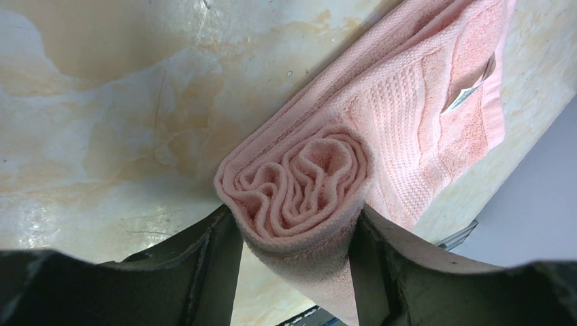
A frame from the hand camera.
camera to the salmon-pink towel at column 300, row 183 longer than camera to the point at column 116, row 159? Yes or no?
yes
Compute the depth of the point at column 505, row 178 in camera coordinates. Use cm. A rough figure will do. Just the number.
65
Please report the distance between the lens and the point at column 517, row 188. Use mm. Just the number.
699
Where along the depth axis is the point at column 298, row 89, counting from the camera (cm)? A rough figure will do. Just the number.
13
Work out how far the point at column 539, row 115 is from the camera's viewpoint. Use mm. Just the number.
471
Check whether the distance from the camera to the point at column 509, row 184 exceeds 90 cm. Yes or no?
no
